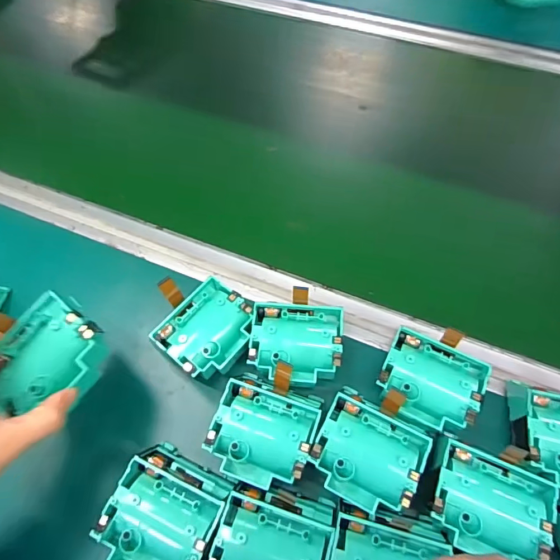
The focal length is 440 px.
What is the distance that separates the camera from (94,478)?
1.178 ft

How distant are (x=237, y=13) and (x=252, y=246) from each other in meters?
0.409

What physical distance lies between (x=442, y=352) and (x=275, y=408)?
13.6 centimetres

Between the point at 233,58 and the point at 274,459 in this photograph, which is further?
the point at 233,58

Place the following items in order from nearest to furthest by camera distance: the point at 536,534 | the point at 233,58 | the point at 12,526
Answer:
the point at 536,534 → the point at 12,526 → the point at 233,58

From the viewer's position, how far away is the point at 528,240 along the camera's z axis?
0.697 m

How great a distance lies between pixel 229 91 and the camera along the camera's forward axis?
0.798 metres

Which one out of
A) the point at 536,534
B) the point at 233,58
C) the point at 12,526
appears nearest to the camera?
the point at 536,534

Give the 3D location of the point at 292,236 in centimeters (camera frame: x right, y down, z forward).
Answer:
(2.4, -8.9, 89.4)

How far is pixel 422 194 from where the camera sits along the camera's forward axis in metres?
0.820

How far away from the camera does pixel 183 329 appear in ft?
1.201

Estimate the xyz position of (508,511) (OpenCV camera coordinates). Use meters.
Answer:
(0.150, 0.151, 0.292)

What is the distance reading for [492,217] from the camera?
74.5 cm

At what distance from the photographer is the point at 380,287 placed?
0.869 meters

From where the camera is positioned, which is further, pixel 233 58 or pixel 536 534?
pixel 233 58

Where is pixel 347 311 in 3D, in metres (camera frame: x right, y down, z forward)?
(0.061, 0.029, 0.406)

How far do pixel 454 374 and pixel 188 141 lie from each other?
637 millimetres

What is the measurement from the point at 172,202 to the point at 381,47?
463 mm

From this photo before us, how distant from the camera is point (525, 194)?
70.4 cm

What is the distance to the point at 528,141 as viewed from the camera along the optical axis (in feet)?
2.291

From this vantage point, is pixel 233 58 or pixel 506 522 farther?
pixel 233 58

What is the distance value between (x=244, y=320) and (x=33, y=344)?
6.04 inches

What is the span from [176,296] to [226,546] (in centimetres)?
18.9
